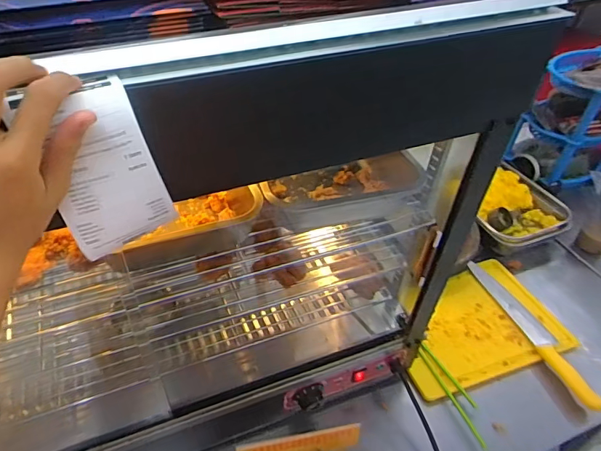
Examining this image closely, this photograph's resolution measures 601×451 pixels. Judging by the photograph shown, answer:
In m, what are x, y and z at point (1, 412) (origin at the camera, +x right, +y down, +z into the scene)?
(-0.446, 0.278, 0.629)

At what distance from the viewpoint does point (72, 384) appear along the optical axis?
68.1 cm

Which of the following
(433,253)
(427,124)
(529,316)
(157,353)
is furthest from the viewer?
(529,316)

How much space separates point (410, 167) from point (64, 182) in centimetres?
45.4

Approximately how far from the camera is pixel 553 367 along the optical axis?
835mm

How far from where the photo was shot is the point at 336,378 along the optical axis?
2.470ft

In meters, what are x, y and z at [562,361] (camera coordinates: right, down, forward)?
(0.453, 0.238, 0.823)

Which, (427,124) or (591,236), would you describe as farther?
(591,236)

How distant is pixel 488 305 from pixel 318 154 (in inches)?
21.24

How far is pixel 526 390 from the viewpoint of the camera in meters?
0.80

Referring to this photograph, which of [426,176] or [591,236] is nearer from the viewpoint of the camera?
[426,176]

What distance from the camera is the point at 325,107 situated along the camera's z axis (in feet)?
1.95

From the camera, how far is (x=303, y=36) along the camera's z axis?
36.3cm

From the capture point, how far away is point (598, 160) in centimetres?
124.1

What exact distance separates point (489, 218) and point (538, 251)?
0.12 m

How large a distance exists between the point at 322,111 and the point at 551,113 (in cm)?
92.7

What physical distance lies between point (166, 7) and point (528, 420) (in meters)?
0.82

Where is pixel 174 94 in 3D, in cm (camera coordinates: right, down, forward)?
(-17.5, -18.0, 60.2)

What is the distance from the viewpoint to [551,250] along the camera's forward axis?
3.438ft

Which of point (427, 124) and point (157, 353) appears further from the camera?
point (157, 353)

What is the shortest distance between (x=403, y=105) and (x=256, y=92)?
0.19 m

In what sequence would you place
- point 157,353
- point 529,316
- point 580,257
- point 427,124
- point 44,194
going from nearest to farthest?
point 44,194
point 427,124
point 157,353
point 529,316
point 580,257

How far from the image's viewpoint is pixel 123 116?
0.29 metres
